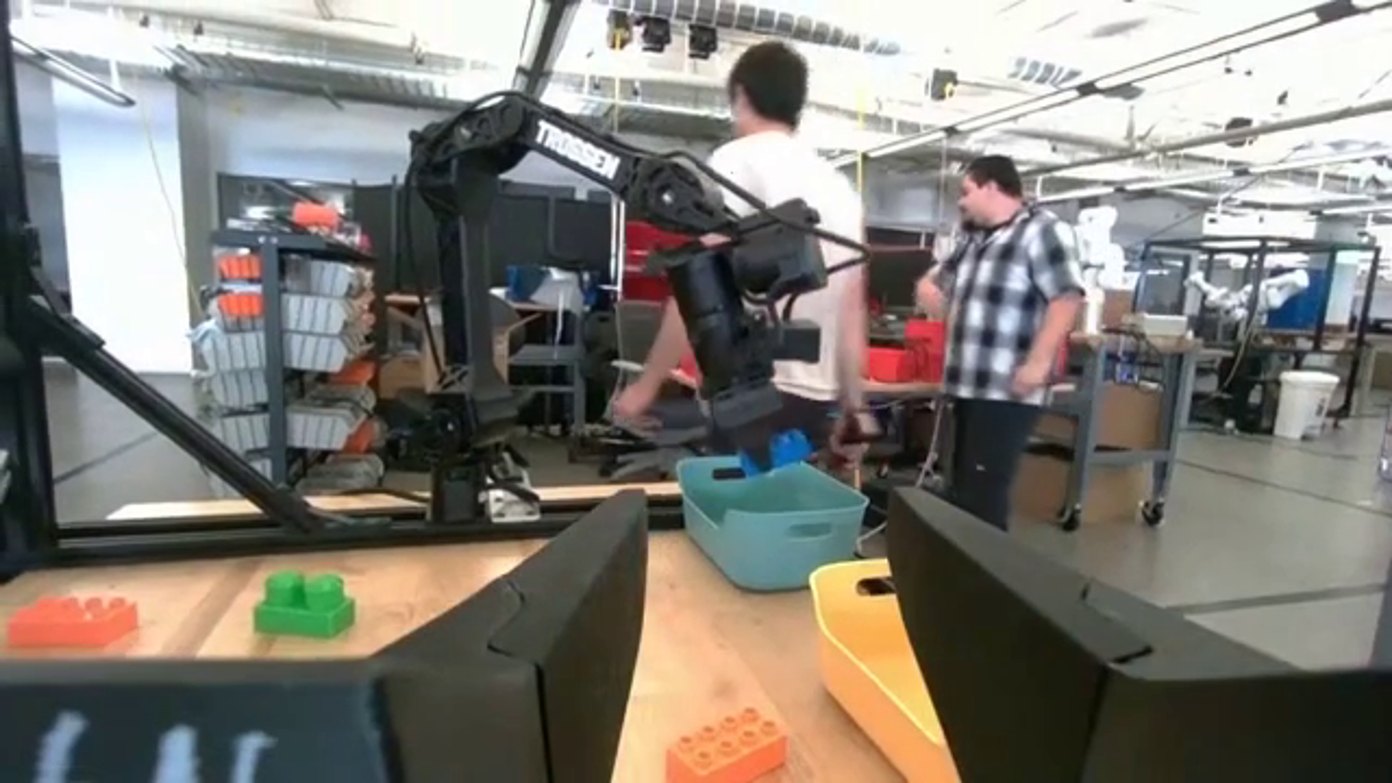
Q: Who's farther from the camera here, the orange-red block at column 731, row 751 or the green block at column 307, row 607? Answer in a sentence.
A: Of the orange-red block at column 731, row 751 and the green block at column 307, row 607, the camera is farther from the green block.
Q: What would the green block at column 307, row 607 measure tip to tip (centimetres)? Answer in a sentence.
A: The longest visible dimension of the green block at column 307, row 607 is 6.6 cm.
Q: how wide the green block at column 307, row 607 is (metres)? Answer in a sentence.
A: A gripper closing on the green block at column 307, row 607 needs an opening of about 0.040 m.
